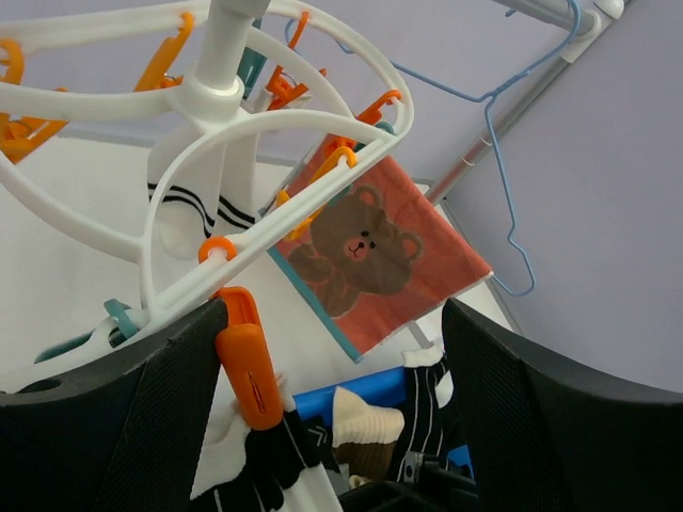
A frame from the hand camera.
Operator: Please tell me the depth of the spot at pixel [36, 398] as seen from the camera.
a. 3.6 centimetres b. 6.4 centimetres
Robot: b. 6.4 centimetres
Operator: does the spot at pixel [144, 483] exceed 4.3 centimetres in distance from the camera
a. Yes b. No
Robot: a. Yes
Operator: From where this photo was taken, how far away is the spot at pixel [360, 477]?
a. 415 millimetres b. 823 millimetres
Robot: a. 415 millimetres
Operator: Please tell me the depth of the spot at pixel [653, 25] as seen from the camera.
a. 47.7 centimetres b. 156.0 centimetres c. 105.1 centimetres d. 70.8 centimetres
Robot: d. 70.8 centimetres
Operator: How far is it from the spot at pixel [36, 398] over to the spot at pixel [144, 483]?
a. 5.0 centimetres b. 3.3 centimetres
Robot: b. 3.3 centimetres
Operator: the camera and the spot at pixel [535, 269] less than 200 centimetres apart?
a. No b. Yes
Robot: b. Yes
